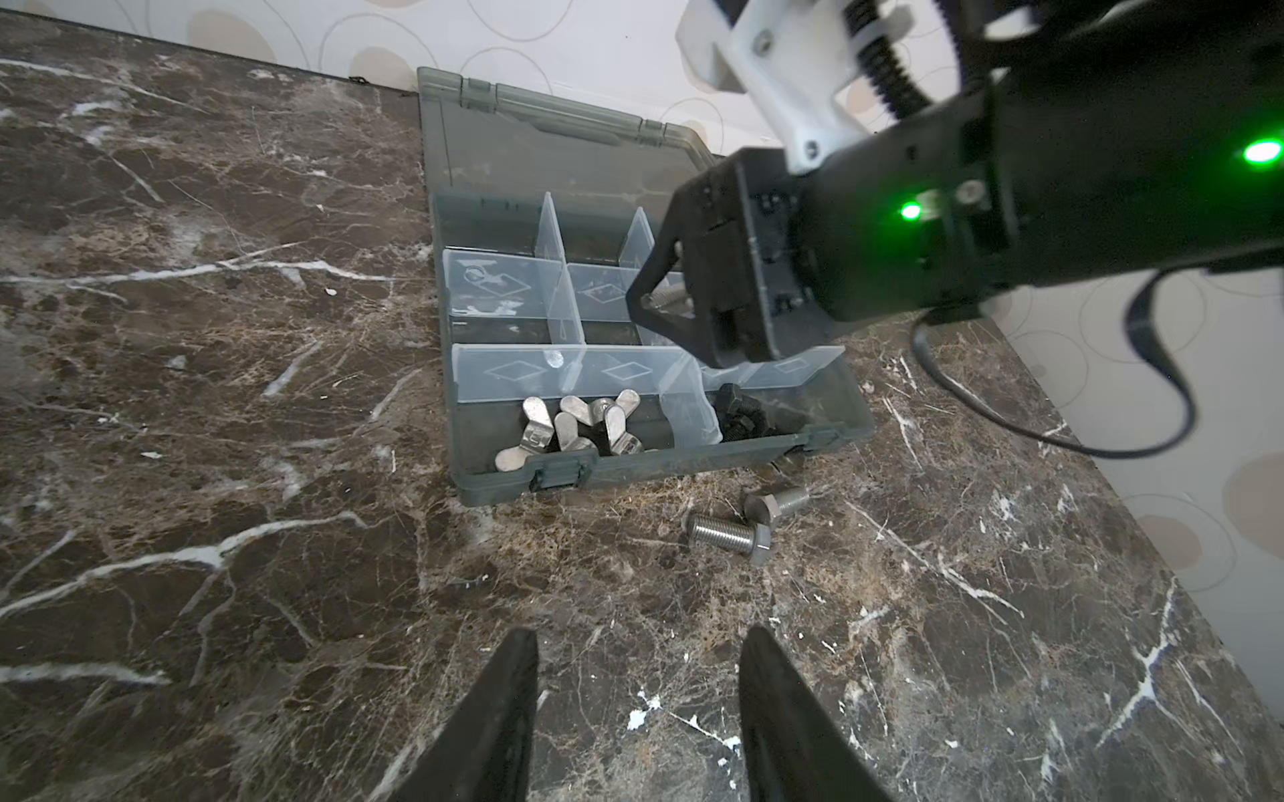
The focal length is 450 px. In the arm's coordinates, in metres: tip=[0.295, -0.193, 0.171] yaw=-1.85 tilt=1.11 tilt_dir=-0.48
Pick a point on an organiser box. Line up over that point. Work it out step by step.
Organiser box: at (626, 472)
Where the gripper would land: (519, 696)
Offset right in the image ≈ 0.041 m
Offset up in the image ≈ 0.102 m
Image right, in the arm's axes = (cos(yaw), sin(yaw)) = (cos(-1.85), sin(-1.85)) = (-0.276, -0.961)
Image up, in the arm's axes = (-sin(yaw), cos(yaw)) = (0.961, -0.276)
Move = offset right × image right + offset up × image up = 0.041 × (-0.276, -0.961) + 0.102 × (0.961, -0.276) = (0.087, -0.068) m
New position = tip + move = (0.295, -0.193) + (0.087, -0.068) = (0.382, -0.261) m
Distance to move = √(0.087² + (-0.068)²) = 0.110 m
Lined up before the move (within 0.02 m)? 0.110 ≥ 0.02, so no
